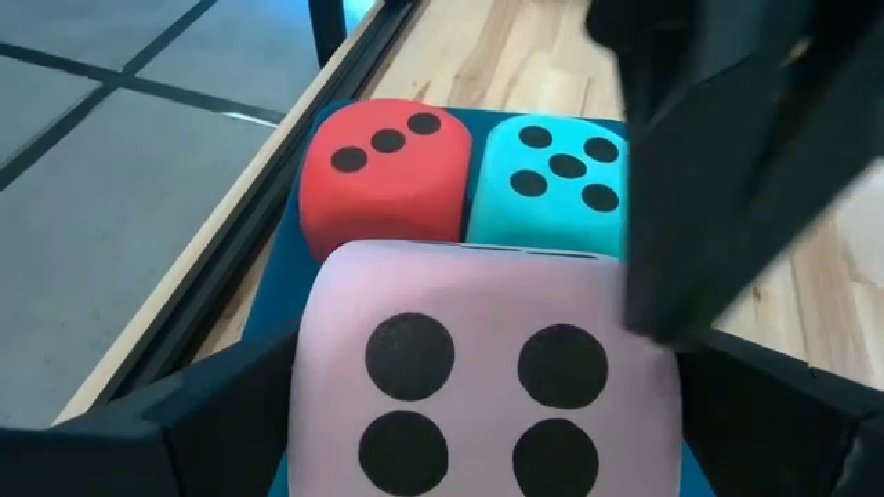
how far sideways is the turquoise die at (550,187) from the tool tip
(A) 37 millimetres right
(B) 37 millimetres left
(A) 37 millimetres right
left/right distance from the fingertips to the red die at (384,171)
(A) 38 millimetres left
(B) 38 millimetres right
(A) 38 millimetres left
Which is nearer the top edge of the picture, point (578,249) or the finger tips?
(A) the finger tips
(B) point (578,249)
(B) point (578,249)
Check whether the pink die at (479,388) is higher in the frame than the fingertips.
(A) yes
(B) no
(B) no
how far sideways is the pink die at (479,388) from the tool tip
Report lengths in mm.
4 millimetres left.
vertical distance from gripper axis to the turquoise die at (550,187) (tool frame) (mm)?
14 millimetres up.
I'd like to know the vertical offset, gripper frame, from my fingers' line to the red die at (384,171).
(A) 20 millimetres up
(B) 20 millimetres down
(A) 20 millimetres up
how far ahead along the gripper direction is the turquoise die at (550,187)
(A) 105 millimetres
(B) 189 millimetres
(A) 105 millimetres
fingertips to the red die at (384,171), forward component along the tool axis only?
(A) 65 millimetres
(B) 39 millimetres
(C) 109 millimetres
(C) 109 millimetres
